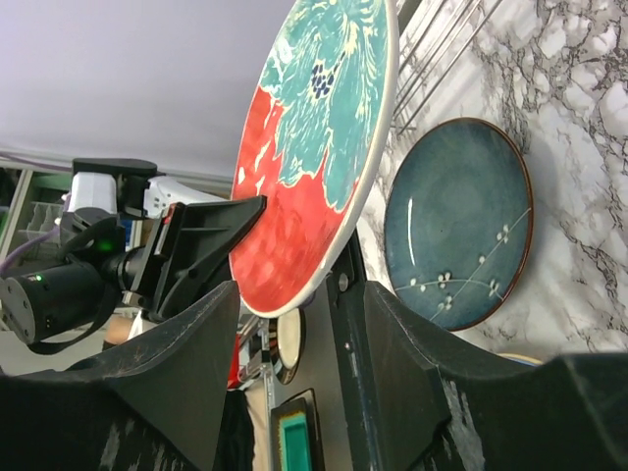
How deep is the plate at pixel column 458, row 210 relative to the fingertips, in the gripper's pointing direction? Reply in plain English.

Something like 19.4 cm.

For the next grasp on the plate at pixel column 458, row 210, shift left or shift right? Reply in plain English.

My answer: right.

